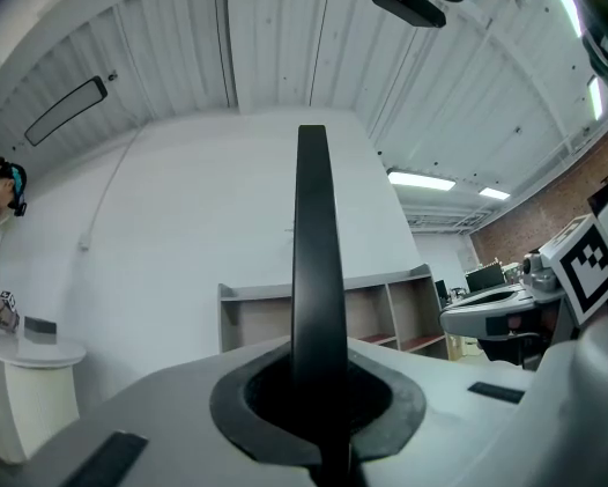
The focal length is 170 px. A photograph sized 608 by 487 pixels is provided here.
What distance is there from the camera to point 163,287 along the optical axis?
0.680m

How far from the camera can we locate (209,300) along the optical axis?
2.267ft

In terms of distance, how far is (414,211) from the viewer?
3249 mm

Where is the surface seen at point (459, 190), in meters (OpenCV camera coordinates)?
(2.946, -1.053, 2.583)

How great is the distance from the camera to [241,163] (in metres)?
1.022

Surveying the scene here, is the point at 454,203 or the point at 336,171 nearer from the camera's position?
the point at 336,171

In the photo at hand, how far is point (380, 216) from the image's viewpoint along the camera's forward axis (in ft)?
3.186

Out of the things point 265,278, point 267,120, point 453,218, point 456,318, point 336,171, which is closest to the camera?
point 456,318

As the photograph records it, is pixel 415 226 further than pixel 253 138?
Yes

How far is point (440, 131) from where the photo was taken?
169.0cm

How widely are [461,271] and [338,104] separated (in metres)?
5.669

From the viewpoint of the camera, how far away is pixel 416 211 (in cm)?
325.6

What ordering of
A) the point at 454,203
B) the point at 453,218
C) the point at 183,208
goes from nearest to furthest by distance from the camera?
1. the point at 183,208
2. the point at 454,203
3. the point at 453,218

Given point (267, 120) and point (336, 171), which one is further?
point (267, 120)

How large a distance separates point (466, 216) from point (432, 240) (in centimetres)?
116.4

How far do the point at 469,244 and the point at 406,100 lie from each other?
5.855 metres

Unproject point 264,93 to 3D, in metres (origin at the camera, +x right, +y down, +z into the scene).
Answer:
(-0.366, -1.355, 1.287)

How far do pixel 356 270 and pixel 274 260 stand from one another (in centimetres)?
39.7

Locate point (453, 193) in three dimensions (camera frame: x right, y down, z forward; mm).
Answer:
(3084, -1069, 2873)

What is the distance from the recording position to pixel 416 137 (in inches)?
71.49

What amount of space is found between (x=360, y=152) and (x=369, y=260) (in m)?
0.865

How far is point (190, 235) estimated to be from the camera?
798mm

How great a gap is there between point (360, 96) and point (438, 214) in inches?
135.56
